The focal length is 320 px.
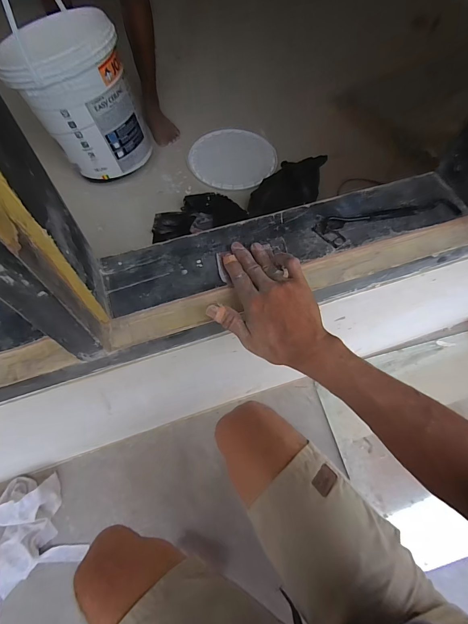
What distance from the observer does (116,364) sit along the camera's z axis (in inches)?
16.35

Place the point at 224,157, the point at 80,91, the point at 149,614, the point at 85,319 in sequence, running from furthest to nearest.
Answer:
the point at 224,157, the point at 80,91, the point at 149,614, the point at 85,319

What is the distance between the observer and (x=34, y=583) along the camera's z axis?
2.045 feet

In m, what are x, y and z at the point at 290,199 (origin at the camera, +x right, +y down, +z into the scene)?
(0.154, -0.307, 0.881)

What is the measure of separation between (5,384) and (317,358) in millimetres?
342

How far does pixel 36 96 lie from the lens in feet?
2.596

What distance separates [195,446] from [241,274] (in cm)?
51.9

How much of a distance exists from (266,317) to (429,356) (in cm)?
66.7

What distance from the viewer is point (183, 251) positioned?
43.2 cm

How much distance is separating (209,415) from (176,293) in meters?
0.471

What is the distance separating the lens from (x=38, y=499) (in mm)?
623

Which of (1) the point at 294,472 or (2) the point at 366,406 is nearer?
(2) the point at 366,406

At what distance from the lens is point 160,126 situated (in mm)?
1136

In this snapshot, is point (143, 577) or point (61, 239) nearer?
point (61, 239)

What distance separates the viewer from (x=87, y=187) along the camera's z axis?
1.069m

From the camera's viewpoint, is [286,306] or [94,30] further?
[94,30]

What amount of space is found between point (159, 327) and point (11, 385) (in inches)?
6.82

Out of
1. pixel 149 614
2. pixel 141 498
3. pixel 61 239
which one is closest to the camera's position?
pixel 61 239

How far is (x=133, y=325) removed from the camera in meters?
0.389

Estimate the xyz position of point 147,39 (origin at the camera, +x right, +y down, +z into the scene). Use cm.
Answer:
(-26.6, -83.7, 98.6)

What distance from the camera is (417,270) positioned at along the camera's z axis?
1.526 feet

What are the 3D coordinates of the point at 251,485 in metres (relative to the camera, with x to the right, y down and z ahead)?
(0.025, 0.251, 0.465)

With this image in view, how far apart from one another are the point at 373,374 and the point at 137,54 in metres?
1.191
